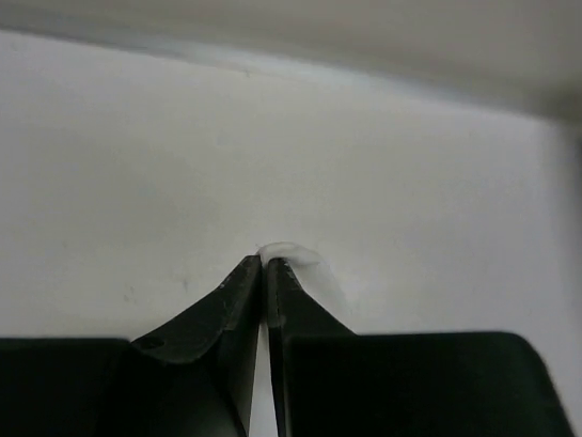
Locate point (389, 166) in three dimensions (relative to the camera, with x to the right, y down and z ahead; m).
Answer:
(0.096, -0.051, 0.413)

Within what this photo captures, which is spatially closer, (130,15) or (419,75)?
(130,15)

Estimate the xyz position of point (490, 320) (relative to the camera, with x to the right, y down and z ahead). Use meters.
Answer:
(0.193, 0.098, 0.406)

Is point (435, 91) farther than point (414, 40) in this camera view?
Yes

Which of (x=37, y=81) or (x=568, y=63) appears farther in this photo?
(x=568, y=63)

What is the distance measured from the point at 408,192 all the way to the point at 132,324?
0.28 m

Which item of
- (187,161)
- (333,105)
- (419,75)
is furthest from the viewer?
(419,75)

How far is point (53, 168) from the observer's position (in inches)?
12.19

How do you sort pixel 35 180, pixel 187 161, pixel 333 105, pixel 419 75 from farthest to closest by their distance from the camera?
pixel 419 75
pixel 333 105
pixel 187 161
pixel 35 180

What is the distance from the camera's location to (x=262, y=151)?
371 mm

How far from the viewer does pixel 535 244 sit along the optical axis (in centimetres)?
45.0

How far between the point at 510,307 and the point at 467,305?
53 millimetres

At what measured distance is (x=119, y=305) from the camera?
30.0 cm

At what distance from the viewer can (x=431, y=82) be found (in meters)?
0.46

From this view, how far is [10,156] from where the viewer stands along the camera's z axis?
301 millimetres

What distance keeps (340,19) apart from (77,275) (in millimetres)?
313

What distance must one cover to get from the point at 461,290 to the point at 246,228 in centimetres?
21.7

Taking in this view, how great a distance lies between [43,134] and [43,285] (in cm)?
11.7

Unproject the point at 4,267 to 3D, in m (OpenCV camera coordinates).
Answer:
(-0.200, 0.034, 0.282)

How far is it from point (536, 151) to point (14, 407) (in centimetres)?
55.8

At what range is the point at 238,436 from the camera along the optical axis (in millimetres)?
103

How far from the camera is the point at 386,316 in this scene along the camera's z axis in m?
0.37

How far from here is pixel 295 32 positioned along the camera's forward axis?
0.40 metres
